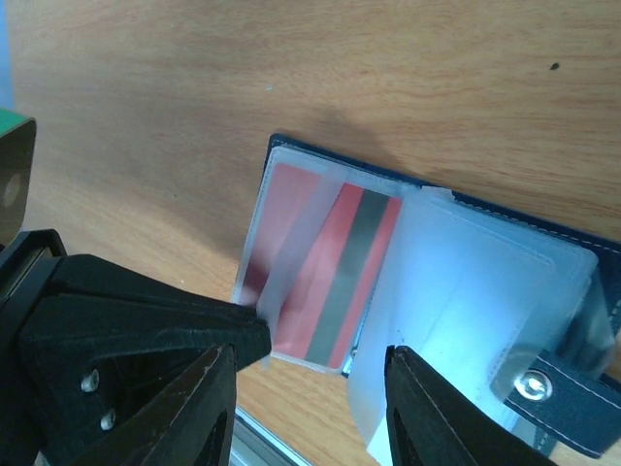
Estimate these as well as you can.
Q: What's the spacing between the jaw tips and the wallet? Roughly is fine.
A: 7cm.
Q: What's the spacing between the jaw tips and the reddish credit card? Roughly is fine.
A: 8cm.
